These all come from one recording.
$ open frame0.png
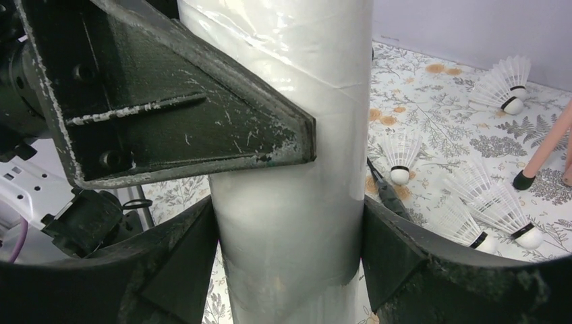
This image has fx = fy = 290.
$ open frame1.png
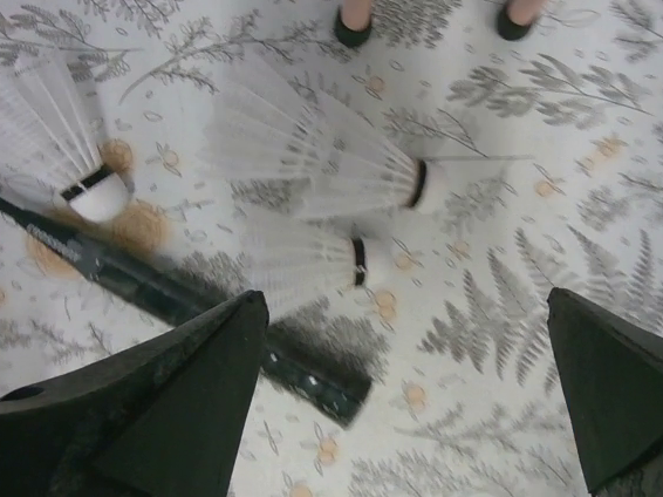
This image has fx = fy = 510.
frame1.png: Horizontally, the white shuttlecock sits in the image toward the left.
